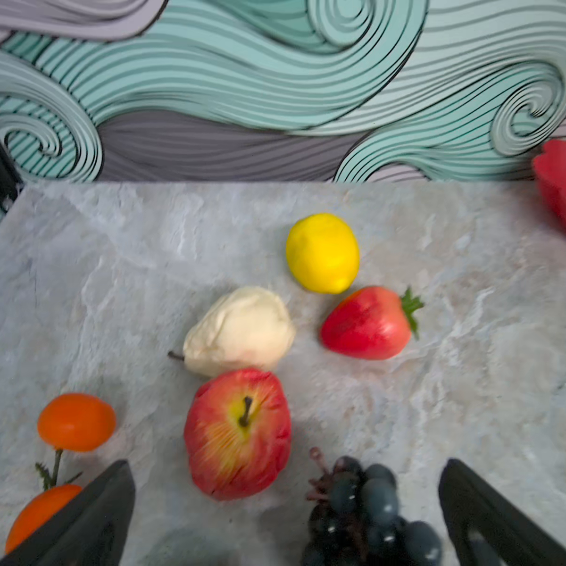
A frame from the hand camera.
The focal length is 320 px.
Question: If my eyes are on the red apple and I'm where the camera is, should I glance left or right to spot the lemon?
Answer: Right

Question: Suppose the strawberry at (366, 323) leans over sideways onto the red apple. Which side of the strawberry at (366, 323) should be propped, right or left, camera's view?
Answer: Left

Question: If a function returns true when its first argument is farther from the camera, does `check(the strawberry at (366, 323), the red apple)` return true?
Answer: Yes

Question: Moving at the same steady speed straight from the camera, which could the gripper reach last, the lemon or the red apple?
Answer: The lemon

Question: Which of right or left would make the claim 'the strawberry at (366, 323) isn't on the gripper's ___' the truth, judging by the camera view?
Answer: Left

